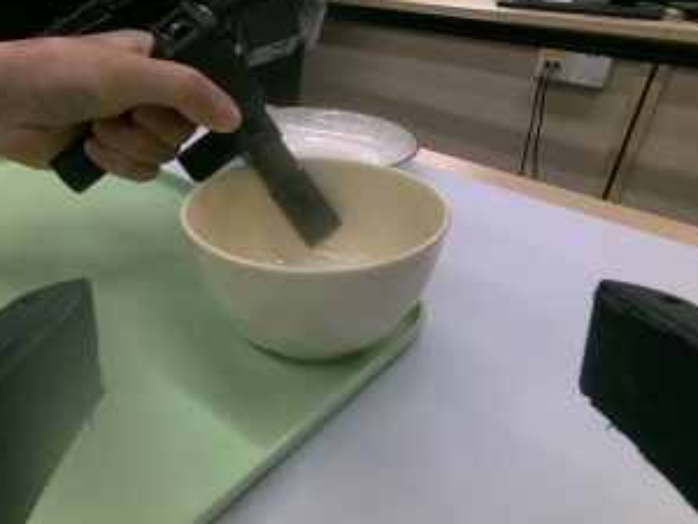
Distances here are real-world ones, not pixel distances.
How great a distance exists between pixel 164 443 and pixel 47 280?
5.43 inches

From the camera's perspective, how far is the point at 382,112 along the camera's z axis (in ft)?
5.978

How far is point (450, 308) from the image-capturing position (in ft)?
0.957

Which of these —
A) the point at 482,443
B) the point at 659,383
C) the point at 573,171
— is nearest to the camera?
the point at 659,383

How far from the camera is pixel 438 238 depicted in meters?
0.213

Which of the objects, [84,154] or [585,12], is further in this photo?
[585,12]

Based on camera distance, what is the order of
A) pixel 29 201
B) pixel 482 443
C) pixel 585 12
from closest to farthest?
1. pixel 482 443
2. pixel 29 201
3. pixel 585 12

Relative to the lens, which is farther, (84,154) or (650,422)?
(84,154)

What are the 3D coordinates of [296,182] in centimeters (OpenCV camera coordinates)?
(-2.8, -4.2, 26.8)

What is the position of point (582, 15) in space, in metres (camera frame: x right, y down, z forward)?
(0.591, -0.631, 1.356)

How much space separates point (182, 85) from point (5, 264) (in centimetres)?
15.8

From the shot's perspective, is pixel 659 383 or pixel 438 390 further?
pixel 438 390

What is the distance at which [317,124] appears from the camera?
0.515 m

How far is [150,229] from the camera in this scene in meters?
0.326

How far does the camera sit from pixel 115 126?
0.797 ft

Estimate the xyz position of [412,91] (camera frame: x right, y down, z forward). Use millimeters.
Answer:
(209, -571, 1732)

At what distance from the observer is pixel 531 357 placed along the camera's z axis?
0.264m

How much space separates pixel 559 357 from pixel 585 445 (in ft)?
0.184

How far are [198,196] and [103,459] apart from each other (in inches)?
4.86

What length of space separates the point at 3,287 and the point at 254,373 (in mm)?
154

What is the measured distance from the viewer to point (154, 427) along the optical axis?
0.195 m

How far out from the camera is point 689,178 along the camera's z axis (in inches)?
55.60

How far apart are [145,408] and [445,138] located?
1.639 metres
